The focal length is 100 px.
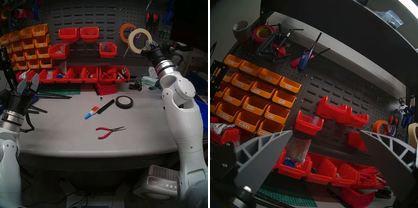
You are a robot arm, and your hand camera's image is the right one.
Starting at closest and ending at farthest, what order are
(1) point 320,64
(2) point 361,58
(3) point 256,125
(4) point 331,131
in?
(3) point 256,125
(4) point 331,131
(1) point 320,64
(2) point 361,58

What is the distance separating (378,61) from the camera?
0.708m

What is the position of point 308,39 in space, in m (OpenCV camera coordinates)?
(-0.051, -0.514, 0.780)

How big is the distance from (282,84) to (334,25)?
51.2 cm

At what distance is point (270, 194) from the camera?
0.294m

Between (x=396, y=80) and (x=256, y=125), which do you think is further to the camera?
(x=396, y=80)

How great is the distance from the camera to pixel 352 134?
543 millimetres

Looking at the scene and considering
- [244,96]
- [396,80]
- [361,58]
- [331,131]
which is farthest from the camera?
[396,80]

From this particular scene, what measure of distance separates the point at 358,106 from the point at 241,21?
2.688ft

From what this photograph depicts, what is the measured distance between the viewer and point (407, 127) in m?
0.715

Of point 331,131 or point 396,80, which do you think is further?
point 396,80

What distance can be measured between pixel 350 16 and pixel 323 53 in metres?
0.337

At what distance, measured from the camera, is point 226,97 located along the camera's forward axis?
0.409 m

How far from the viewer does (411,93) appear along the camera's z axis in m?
0.805

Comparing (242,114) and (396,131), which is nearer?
(242,114)

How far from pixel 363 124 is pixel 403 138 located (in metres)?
0.575

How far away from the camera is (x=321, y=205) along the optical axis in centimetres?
31.5

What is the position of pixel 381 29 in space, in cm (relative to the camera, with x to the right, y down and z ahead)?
(38.1, -43.8, 47.6)

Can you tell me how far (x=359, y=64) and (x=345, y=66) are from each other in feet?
0.505

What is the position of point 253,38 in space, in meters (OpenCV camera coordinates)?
(-0.337, -0.354, 0.506)

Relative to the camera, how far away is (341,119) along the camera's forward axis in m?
0.455

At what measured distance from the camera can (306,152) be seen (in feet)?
1.268

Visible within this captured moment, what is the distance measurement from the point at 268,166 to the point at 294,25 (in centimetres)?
100.3
